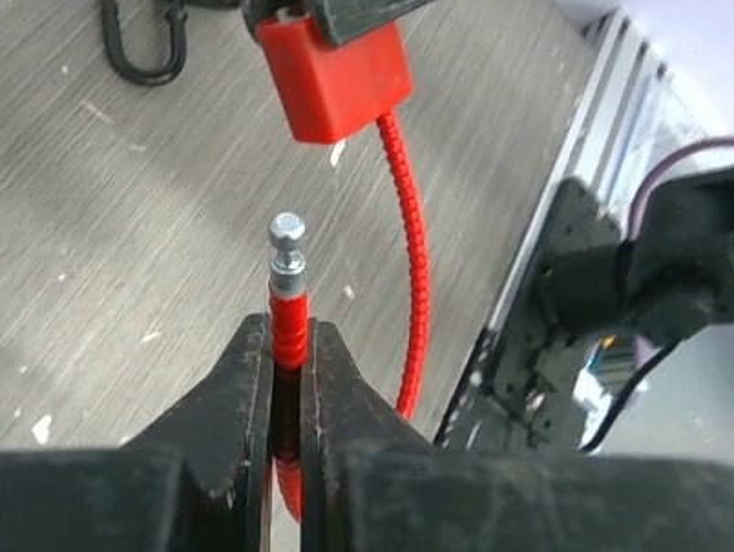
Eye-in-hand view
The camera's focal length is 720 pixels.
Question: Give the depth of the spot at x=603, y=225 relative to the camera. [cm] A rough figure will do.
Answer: 57

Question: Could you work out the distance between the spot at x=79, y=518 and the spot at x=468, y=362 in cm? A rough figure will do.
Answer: 45

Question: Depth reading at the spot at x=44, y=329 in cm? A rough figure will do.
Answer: 31

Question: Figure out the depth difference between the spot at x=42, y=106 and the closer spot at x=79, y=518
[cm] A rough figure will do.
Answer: 29

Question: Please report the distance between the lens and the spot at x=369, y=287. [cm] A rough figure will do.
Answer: 43

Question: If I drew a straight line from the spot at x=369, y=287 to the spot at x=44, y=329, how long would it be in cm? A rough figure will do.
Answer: 19

